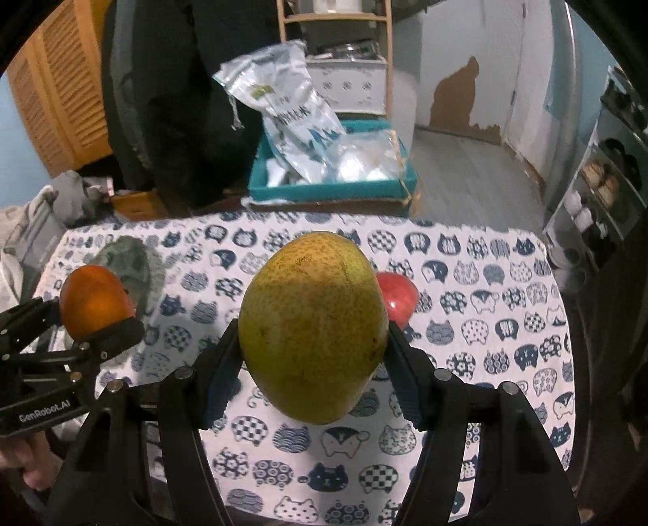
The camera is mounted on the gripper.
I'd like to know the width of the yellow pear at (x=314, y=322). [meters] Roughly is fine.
0.06 meters

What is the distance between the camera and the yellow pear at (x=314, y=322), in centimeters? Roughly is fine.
8 centimeters

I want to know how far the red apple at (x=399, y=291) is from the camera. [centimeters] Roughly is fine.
25 centimeters

